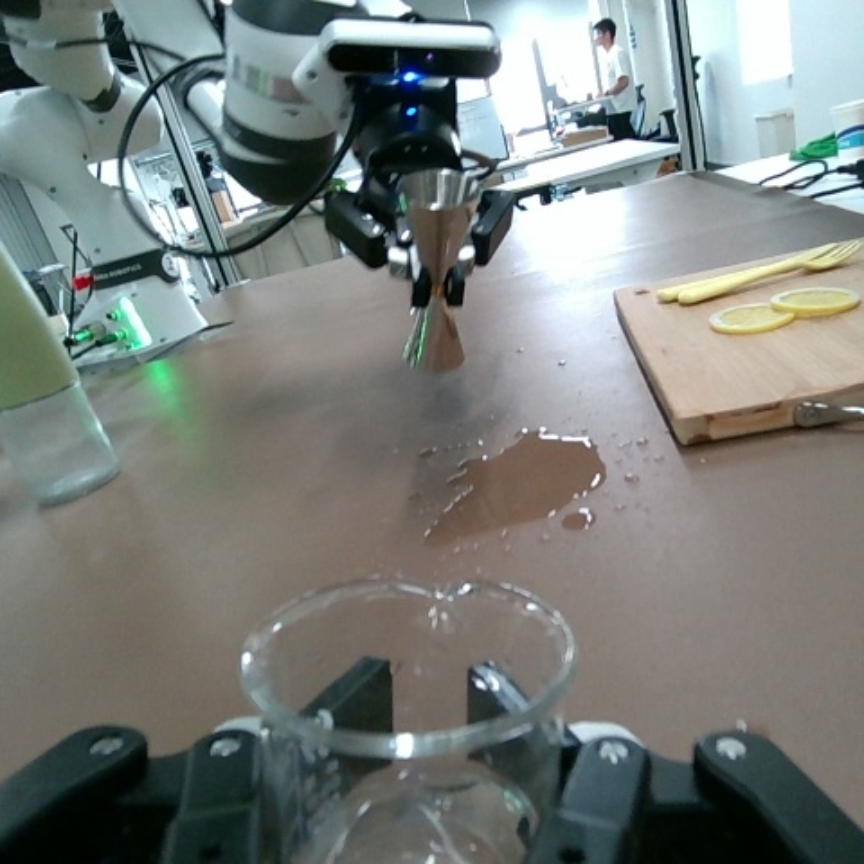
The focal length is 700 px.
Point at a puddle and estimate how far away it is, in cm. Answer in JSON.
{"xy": [522, 485], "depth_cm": 38.8}
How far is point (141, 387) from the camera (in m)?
0.89
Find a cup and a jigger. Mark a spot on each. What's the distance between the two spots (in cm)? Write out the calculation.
Cup: pixel (407, 697), depth ≈ 14.9 cm
Jigger: pixel (443, 197), depth ≈ 36.1 cm
Difference in the image plane ≈ 18.0 cm
Depth difference = 36.1 - 14.9 = 21.2 cm
Total distance = √(difference in the image plane² + depth difference²) = √(18.0² + 21.2²) = 27.8 cm
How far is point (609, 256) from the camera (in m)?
0.93
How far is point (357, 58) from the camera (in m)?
0.38
